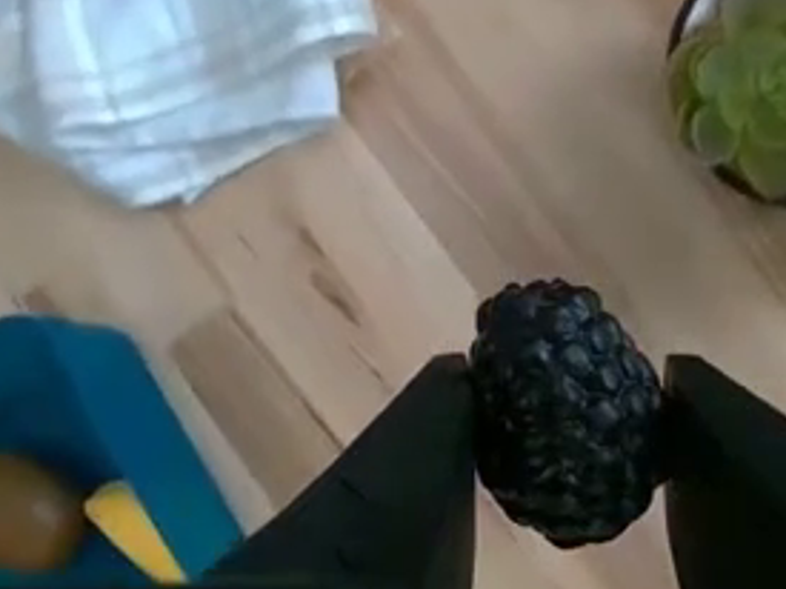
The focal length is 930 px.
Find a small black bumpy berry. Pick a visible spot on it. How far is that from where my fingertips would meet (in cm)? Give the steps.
Where the fingertips would meet: pixel (580, 394), depth ≈ 10.9 cm
Small black bumpy berry: pixel (564, 375), depth ≈ 9.5 cm
Ahead = object depth - fingertip depth = 9.5 - 10.9 = -1.4 cm
Right of the fingertips ≈ -0.3 cm
Down from the fingertips ≈ -0.4 cm
Total distance = √(ahead² + right² + down²) = √((-1.4)² + (-0.3)² + (-0.4)²) = 1.5 cm
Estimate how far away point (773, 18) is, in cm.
31.9
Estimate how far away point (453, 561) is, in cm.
7.8
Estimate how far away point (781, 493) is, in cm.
7.1
